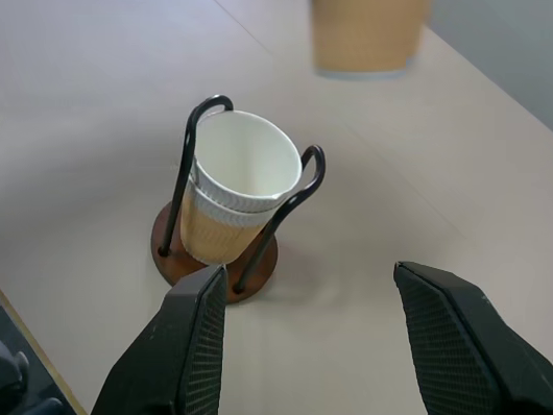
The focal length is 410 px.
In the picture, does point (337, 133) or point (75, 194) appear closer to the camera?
point (75, 194)

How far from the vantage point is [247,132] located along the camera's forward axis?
0.907ft

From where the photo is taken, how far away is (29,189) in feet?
1.03

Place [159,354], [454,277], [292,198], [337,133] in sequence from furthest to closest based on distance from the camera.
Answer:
[337,133] > [292,198] > [454,277] > [159,354]

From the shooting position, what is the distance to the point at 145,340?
70 mm

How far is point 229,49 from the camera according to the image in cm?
50.6

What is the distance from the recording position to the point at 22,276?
0.28m

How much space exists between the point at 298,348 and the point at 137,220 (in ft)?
0.55

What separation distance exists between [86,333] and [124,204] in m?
0.11

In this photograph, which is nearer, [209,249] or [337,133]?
[209,249]

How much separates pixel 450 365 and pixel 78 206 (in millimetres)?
312

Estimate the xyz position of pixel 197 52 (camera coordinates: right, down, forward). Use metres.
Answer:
(-0.091, -0.180, 0.481)

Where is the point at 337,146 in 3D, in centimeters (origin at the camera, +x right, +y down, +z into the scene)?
(7.0, -7.0, 48.1)

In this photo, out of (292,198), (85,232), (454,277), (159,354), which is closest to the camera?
(159,354)

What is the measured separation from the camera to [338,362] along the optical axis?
331 mm

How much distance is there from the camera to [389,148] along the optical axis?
519mm

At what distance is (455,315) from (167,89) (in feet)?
1.34

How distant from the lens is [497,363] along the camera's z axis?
0.211 feet

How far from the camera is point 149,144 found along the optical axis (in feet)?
1.25

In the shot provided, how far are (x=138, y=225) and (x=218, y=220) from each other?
0.10 m

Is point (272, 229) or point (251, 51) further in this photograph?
point (251, 51)

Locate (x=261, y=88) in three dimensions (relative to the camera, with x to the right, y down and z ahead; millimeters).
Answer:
(-18, -140, 488)

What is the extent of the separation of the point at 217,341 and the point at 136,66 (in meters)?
0.41
